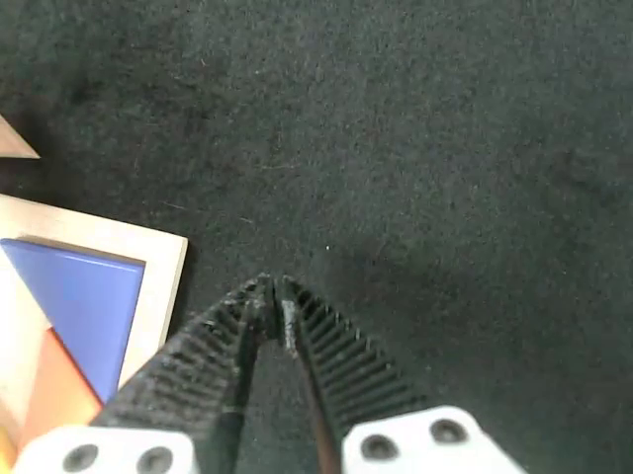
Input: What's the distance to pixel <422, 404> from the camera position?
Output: That's 8.7 centimetres.
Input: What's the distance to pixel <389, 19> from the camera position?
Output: That's 16.5 centimetres.
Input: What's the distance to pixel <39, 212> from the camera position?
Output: That's 15.5 centimetres.
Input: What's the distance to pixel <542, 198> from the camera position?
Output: That's 16.7 centimetres.
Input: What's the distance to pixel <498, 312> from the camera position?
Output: That's 16.6 centimetres.
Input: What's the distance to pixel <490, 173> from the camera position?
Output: That's 16.6 centimetres.
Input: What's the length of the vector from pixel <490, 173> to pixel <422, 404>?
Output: Close to 10.7 centimetres.
